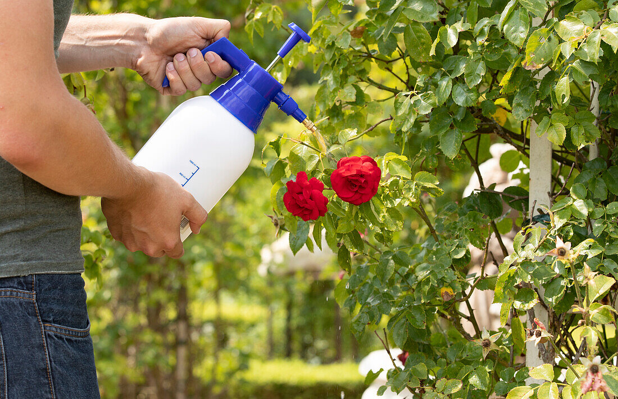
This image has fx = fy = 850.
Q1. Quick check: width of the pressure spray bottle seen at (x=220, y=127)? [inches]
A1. 6

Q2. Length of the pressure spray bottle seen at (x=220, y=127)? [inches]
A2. 13

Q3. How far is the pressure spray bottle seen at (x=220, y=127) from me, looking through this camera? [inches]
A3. 44

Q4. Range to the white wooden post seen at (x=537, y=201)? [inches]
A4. 48

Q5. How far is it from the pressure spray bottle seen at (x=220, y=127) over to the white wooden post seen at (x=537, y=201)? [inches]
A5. 19

